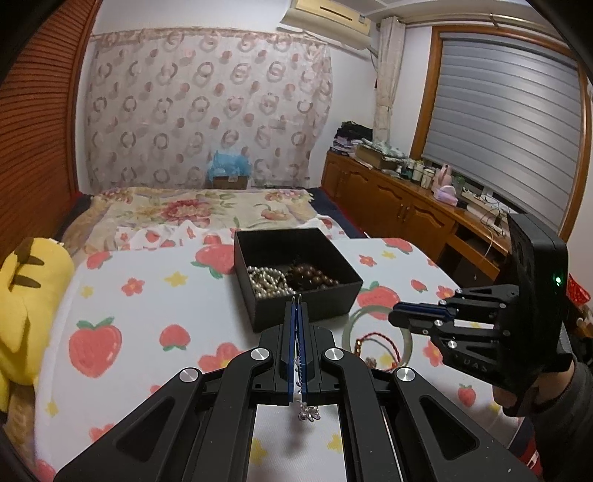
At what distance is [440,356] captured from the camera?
23.9 cm

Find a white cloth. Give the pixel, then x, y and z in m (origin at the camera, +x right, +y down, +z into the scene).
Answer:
[129,315], at (-0.198, 0.075, 0.210)

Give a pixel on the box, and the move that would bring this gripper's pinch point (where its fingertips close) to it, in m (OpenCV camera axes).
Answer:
(330, 302), offset (0.039, 0.022, 0.122)

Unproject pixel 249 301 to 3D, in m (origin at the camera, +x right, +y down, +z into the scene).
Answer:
(-0.050, 0.053, 0.237)

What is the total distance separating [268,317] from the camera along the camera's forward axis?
0.228 metres

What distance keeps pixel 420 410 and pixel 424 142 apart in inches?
86.62

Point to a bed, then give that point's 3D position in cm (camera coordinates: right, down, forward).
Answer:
(193,211), at (-51.9, -20.5, 105.5)

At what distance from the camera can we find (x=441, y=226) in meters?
1.184

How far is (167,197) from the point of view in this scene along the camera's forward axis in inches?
44.77

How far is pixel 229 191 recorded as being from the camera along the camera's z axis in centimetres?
130.3

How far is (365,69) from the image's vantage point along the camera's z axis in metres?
1.758

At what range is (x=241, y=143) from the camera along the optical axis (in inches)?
73.88

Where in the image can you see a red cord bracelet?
[377, 345]

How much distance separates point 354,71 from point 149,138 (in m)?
2.082

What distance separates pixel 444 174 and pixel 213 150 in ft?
6.249

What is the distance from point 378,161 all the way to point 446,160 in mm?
617

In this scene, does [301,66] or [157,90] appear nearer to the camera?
[157,90]

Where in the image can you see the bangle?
(355, 318)

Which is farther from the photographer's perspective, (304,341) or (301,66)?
(301,66)

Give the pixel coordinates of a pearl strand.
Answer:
(265, 279)

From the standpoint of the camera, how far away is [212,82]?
1.436 meters

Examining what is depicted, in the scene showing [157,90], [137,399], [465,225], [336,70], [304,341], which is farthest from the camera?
[336,70]

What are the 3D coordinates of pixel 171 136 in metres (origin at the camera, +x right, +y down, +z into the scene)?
(-1.067, -0.990, 1.559)
